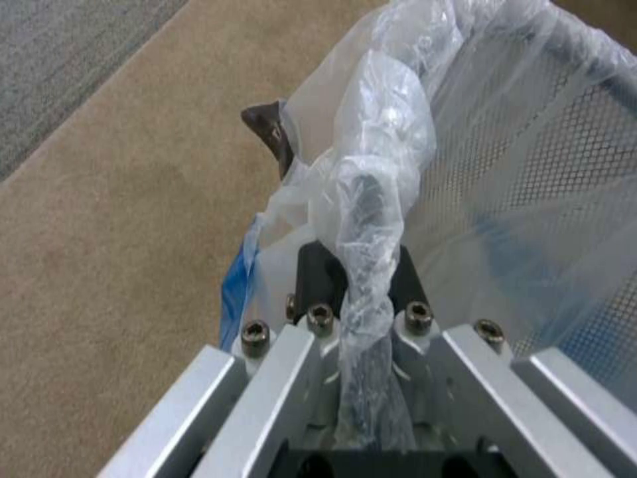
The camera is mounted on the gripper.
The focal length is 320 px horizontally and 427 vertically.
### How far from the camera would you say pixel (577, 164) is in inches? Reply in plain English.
The depth of pixel (577, 164) is 7.4 inches.

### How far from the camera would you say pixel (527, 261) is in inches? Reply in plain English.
The depth of pixel (527, 261) is 8.8 inches.

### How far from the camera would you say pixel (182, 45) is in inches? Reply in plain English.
The depth of pixel (182, 45) is 24.1 inches.

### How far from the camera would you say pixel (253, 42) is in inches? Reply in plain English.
The depth of pixel (253, 42) is 25.7 inches.

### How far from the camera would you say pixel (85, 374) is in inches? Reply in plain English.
The depth of pixel (85, 374) is 14.6 inches.

